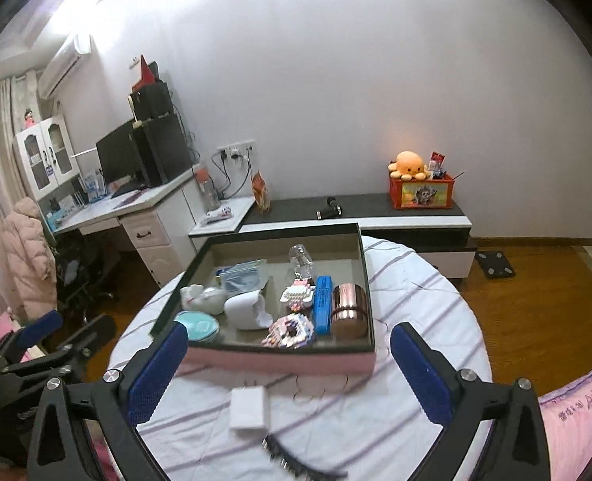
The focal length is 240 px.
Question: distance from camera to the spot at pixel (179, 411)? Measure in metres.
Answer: 0.213

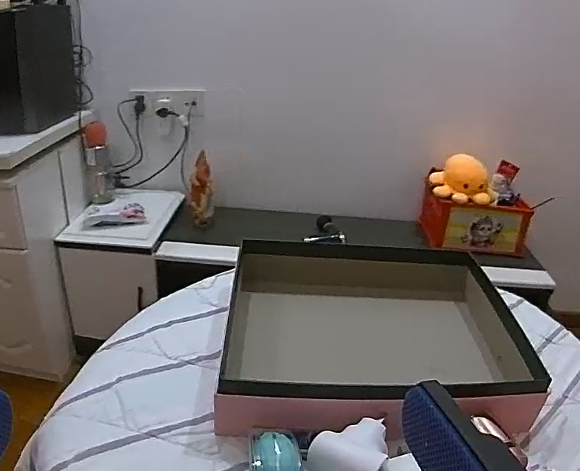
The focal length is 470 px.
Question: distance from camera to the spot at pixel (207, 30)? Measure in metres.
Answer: 1.338

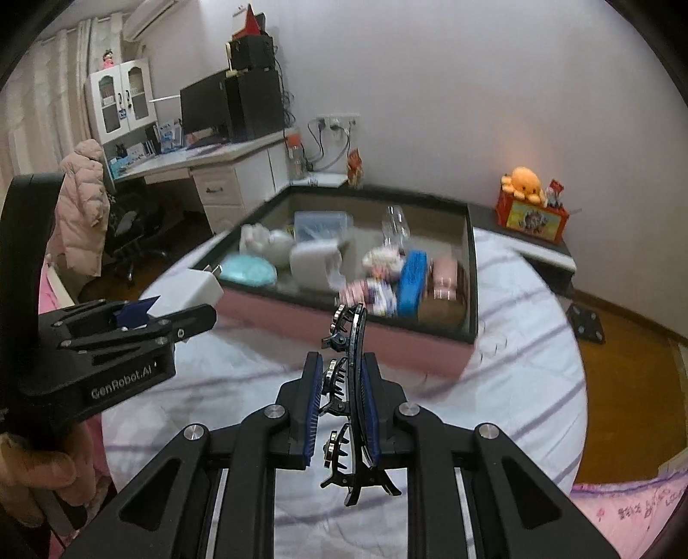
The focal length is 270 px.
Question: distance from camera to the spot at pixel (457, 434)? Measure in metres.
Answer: 0.068

